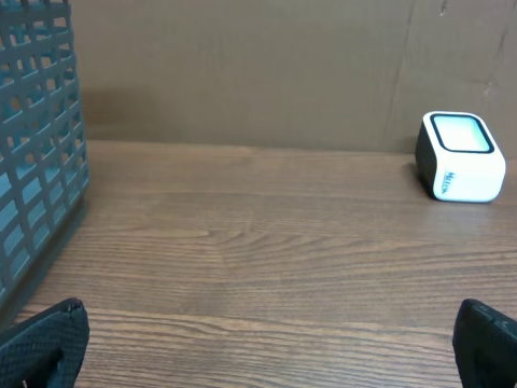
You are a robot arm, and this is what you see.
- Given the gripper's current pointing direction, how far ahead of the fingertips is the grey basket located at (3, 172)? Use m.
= 0.159
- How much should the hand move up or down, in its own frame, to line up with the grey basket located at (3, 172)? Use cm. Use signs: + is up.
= -2.3
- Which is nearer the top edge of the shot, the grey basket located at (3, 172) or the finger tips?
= the grey basket located at (3, 172)
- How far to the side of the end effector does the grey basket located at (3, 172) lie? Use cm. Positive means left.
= 18.7
